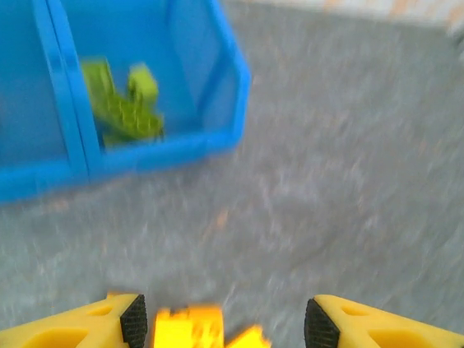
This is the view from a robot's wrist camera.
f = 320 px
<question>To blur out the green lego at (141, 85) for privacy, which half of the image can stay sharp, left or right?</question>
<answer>Right</answer>
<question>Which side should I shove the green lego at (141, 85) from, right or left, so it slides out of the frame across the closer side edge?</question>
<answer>Right</answer>
